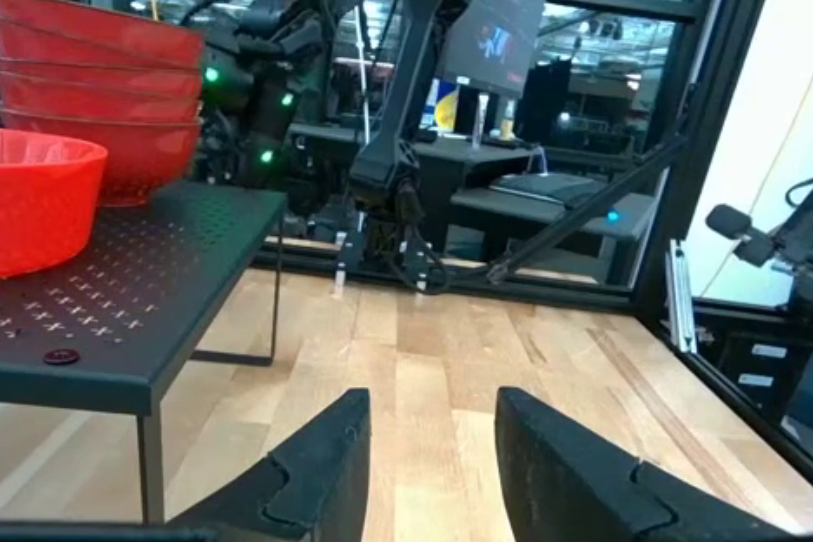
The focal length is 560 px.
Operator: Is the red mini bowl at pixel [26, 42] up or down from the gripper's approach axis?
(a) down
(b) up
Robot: (b)
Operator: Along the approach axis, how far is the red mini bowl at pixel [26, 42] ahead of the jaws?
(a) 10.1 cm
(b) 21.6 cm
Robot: (b)
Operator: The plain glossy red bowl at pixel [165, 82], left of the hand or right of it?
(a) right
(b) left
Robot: (b)
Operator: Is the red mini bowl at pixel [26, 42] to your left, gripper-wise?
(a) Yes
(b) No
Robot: (a)
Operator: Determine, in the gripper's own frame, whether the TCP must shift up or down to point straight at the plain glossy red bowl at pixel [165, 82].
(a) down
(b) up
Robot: (b)
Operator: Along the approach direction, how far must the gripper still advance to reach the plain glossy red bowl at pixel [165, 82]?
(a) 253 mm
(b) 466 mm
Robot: (a)
